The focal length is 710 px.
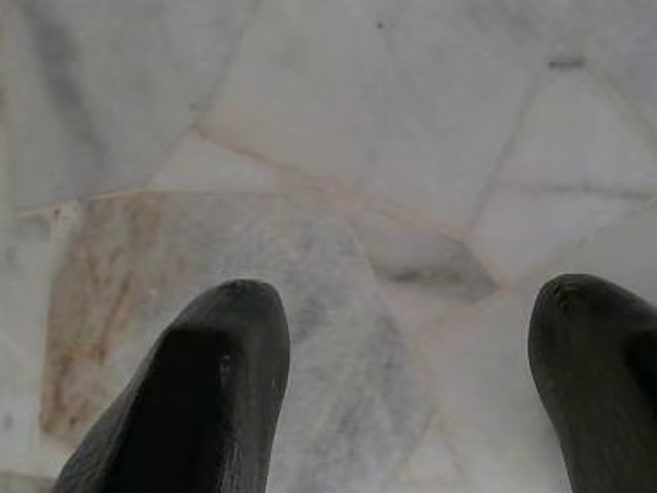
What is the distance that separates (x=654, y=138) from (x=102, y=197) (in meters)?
0.609

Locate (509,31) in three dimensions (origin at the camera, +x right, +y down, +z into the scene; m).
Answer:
(0.188, -0.223, 0.723)

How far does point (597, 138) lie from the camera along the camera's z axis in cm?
68.2

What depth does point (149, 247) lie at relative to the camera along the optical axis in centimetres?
81.0

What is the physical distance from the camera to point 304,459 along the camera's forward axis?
2.366 feet

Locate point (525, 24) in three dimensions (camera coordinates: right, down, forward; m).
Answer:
(0.204, -0.230, 0.719)

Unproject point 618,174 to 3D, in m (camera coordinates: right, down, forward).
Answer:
(0.283, -0.070, 0.672)

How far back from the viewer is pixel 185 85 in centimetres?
82.9

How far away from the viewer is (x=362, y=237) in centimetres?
73.6

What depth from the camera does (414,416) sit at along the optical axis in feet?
2.286

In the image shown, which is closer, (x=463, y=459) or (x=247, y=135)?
(x=463, y=459)

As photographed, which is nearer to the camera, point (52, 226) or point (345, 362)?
point (345, 362)

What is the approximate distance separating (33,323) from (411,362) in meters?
0.456

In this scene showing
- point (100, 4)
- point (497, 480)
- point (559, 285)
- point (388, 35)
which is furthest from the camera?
point (100, 4)

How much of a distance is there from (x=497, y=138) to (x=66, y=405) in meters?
0.569

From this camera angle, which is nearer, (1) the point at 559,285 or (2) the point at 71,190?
(1) the point at 559,285

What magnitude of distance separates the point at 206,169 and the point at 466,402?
0.386m

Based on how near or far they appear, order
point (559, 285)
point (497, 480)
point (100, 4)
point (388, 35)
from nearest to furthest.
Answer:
point (559, 285) < point (497, 480) < point (388, 35) < point (100, 4)

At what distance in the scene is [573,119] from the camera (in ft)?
2.266

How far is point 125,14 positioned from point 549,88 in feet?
1.677

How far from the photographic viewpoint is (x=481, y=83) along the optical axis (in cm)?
72.3

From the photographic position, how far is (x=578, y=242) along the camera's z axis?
0.675 metres

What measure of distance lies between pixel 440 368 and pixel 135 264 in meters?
0.367
